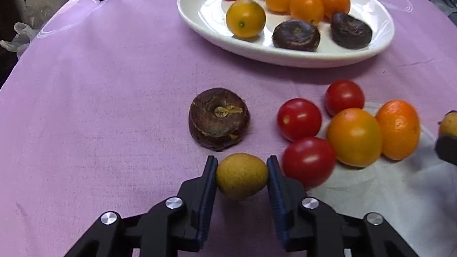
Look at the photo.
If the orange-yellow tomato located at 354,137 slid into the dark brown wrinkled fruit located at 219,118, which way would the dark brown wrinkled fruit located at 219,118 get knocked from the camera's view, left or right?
Left.

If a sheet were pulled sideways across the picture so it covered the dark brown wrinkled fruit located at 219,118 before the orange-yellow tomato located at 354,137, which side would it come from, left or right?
Left.

